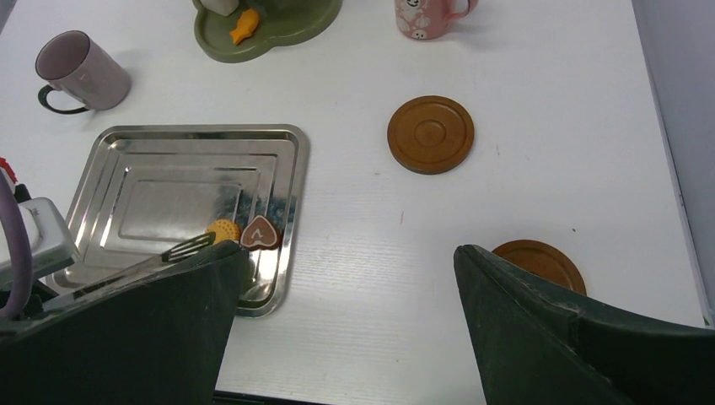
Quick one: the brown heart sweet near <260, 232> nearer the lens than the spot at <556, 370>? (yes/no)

No.

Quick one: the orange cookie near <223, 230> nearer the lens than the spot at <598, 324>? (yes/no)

No.

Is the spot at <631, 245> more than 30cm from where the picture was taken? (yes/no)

Yes.

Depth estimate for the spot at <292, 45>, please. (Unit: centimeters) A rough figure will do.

57cm.

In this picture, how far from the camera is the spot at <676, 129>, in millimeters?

430mm.

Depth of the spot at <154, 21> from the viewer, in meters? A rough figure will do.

0.64m.

